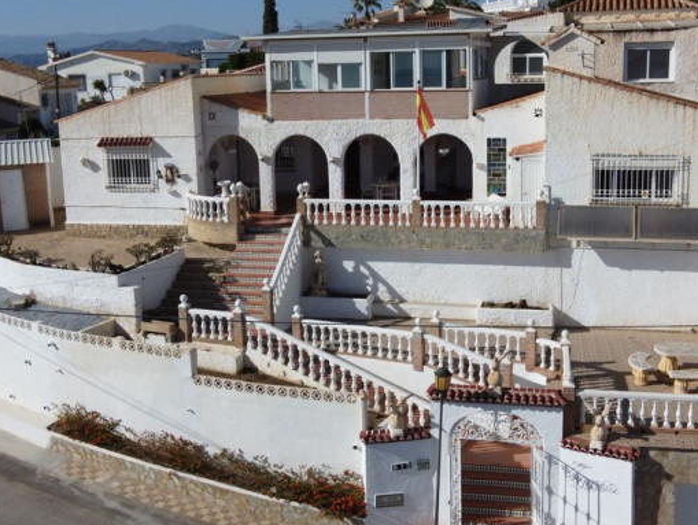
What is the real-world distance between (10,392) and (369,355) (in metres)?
9.52

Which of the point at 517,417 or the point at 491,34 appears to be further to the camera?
the point at 491,34

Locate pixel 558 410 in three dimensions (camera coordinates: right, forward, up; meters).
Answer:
(3.76, 15.33, -2.65)

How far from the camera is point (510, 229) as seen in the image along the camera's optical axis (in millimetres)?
21663

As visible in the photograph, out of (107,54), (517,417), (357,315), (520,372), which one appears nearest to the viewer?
(517,417)

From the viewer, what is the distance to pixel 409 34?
2446cm

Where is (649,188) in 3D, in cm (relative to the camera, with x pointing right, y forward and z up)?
(747, 2109, 184)

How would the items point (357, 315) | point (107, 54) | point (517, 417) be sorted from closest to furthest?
point (517, 417), point (357, 315), point (107, 54)

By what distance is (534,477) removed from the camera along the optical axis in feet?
52.0

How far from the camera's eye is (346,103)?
25.5 m

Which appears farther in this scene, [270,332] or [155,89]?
[155,89]

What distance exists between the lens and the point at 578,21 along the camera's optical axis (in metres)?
26.6

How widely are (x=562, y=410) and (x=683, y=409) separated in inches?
103

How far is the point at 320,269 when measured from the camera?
2302 cm

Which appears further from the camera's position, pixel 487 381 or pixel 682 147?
pixel 682 147

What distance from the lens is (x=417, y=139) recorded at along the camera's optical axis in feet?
80.9

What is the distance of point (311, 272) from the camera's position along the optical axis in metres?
23.4

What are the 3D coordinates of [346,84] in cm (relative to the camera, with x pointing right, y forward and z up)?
(-8, 2552, 532)

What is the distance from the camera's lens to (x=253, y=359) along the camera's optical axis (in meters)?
19.6

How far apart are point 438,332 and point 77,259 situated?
38.2ft

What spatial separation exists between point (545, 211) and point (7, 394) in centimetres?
1437

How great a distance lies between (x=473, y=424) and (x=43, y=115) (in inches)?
2109

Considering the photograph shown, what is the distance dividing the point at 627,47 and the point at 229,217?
12000 millimetres
